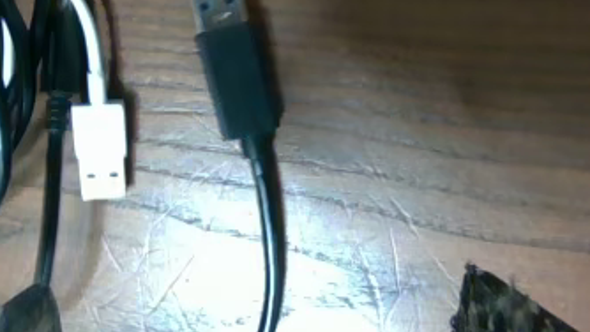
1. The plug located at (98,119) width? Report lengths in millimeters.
Around 14 millimeters across.
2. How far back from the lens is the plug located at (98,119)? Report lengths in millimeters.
150 millimeters, roughly.
